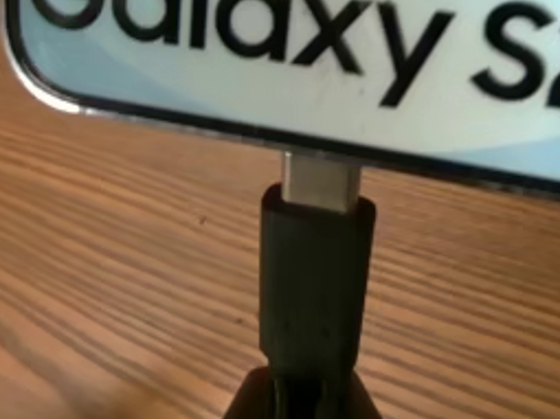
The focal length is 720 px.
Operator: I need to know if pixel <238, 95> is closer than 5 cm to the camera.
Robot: No
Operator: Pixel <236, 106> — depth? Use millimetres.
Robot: 68 mm
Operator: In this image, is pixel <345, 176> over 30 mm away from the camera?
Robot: Yes
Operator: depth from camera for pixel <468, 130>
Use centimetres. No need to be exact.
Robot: 6 cm
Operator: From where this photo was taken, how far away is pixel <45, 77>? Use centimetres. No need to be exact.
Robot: 7 cm
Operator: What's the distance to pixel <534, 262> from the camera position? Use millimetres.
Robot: 283 mm
